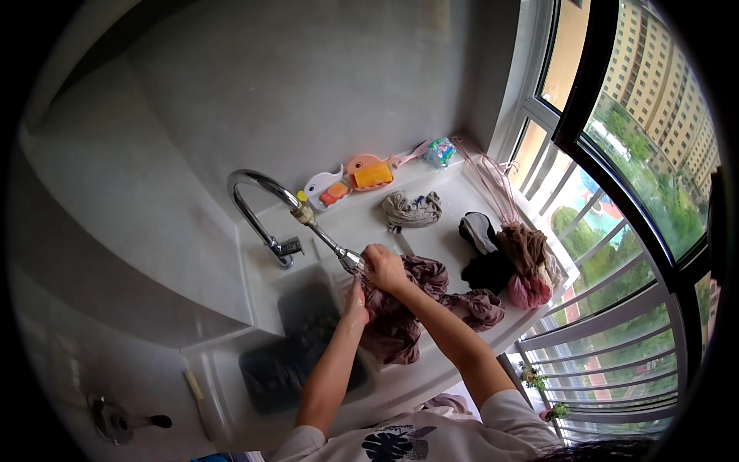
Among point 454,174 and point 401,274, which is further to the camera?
point 454,174

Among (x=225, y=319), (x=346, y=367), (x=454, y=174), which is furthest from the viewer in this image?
(x=454, y=174)

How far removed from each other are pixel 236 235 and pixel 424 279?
0.569m

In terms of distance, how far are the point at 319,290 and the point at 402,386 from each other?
367 millimetres

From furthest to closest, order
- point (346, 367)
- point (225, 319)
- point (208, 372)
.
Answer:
point (225, 319) → point (208, 372) → point (346, 367)

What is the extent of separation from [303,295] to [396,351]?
33.0cm

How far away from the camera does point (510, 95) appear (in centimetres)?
56.2

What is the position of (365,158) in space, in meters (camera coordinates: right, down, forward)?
(0.002, -0.210, 0.698)

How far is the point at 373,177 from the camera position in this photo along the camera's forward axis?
0.693 m

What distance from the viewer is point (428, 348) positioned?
0.509m

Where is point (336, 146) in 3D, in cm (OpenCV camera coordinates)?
(-8.4, -24.4, 67.9)

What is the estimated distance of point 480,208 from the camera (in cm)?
69.5

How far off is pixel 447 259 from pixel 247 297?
0.556 meters

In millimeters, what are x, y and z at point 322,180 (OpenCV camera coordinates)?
(-123, -137, 681)

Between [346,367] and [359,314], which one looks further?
[359,314]

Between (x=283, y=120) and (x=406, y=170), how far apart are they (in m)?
0.404

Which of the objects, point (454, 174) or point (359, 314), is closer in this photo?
point (359, 314)

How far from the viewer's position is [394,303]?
0.517 meters

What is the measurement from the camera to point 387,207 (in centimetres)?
68.8

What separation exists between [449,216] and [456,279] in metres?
0.201

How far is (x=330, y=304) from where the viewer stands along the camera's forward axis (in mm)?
678

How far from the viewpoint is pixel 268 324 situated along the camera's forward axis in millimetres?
585

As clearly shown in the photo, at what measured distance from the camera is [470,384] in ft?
0.999
